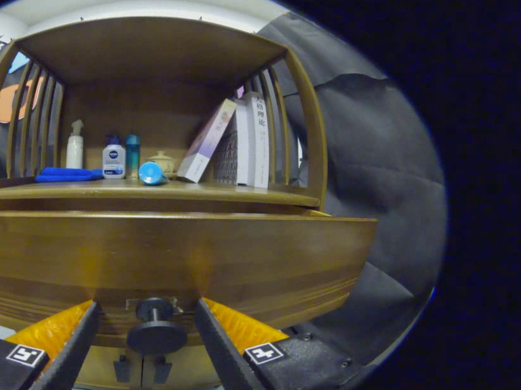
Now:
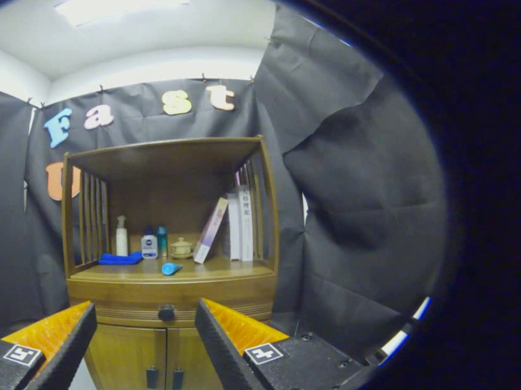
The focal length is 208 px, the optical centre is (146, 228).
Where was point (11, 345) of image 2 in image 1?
on the gripper
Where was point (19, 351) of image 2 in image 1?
on the gripper
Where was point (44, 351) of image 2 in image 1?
on the gripper
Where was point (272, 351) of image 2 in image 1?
on the gripper
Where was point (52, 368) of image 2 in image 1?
on the gripper
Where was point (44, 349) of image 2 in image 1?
on the gripper
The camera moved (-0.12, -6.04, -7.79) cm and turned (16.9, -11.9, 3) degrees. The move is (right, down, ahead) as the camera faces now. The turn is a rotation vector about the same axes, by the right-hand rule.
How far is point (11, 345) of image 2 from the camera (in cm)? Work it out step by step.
Match in image 1: it moves with the camera, so can't triangulate
Depth by eye ~ 6.4 cm
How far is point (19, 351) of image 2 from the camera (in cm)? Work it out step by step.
Match in image 1: it moves with the camera, so can't triangulate
Depth by eye ~ 6.2 cm
